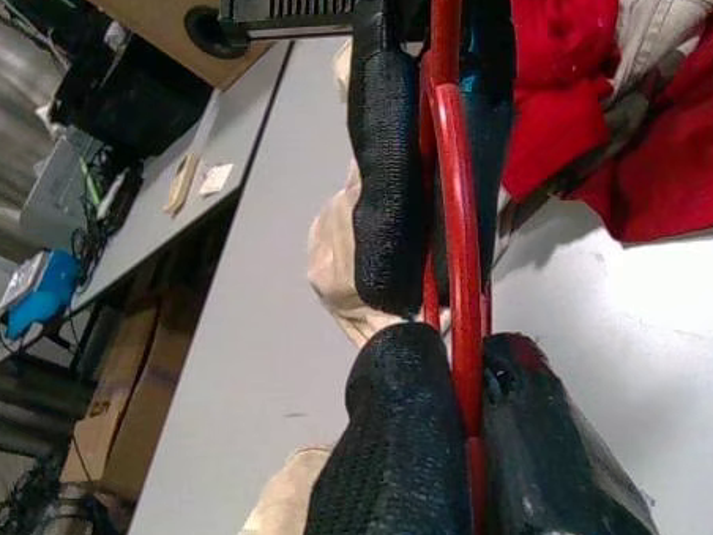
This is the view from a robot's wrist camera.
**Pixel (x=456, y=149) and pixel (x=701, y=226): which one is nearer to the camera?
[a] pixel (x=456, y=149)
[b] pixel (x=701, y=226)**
[a]

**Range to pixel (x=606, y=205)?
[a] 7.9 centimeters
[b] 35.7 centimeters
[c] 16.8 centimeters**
[b]

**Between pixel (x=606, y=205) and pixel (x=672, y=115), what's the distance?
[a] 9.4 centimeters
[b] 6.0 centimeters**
[b]

